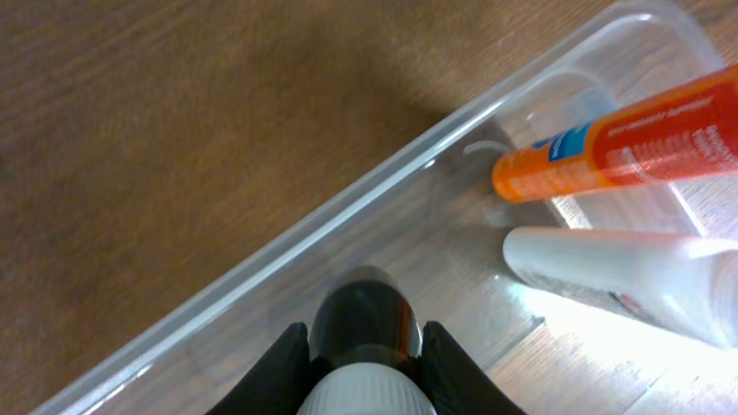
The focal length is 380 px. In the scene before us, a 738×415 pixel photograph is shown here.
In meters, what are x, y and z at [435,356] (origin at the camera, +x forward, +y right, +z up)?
(0.076, 0.013, -0.030)

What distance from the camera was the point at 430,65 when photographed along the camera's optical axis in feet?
0.690

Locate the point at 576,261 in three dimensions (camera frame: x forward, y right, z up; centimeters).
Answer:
(14.5, 7.9, -2.1)

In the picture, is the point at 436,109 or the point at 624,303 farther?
the point at 436,109

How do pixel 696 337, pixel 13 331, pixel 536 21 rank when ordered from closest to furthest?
pixel 696 337 < pixel 13 331 < pixel 536 21

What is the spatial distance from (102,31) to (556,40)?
24.5cm

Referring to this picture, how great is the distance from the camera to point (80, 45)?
18.9 centimetres

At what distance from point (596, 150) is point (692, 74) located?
0.164 metres

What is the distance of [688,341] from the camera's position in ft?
0.728

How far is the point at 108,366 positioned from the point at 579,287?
21.6 centimetres

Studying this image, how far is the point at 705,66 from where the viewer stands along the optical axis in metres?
0.231

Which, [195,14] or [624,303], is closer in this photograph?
[624,303]

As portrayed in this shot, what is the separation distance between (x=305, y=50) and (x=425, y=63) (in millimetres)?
65

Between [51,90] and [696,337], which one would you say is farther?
[51,90]

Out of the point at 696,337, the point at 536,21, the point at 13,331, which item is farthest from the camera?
the point at 536,21

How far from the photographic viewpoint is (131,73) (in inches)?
7.54

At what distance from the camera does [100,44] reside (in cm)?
19.0

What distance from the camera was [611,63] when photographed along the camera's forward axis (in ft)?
0.733

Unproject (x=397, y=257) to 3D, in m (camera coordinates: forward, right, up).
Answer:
(0.203, 0.015, -0.027)

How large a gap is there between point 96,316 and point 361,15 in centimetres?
20.4

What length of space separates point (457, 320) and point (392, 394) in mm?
147

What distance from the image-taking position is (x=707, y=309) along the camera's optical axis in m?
0.109

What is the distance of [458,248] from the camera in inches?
8.17
